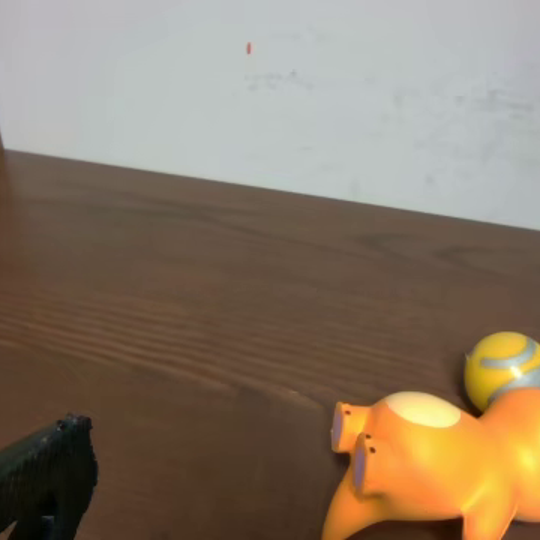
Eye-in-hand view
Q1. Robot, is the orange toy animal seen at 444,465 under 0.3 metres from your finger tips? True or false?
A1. True

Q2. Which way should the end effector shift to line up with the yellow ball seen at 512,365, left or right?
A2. Confirmed: right.

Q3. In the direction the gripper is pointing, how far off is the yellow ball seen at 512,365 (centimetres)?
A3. 17.3 centimetres in the pointing direction.

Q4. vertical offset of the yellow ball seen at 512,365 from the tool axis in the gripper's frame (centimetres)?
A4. You'd move 11.2 centimetres down.

